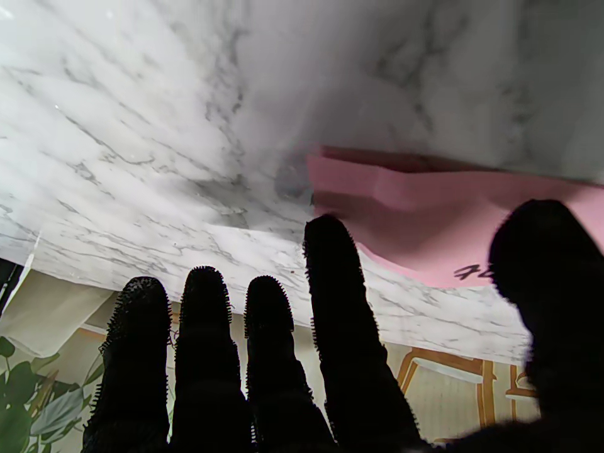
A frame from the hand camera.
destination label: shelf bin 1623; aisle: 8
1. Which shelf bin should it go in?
Bin 1623
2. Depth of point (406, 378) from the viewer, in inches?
23.7 inches
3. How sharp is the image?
Somewhat soft and blurry
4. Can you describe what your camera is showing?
My black fingers are reaching over a white marbled surface towards a folded pink piece of paper or similar sheet, with wooden chairs and a leafy plant beyond.
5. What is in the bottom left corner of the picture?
It's a plant with green leaves.
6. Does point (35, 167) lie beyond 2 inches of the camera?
Yes
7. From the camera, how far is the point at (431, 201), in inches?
4.0 inches
